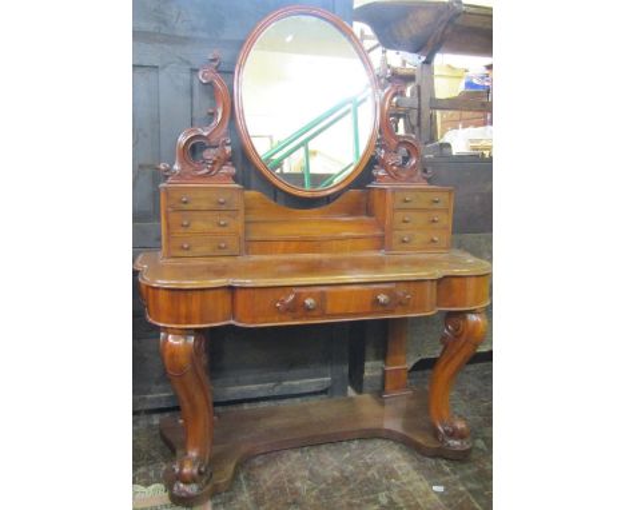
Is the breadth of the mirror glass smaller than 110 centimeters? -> Yes
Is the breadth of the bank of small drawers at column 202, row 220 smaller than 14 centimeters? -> No
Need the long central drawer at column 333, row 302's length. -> ~63 centimeters
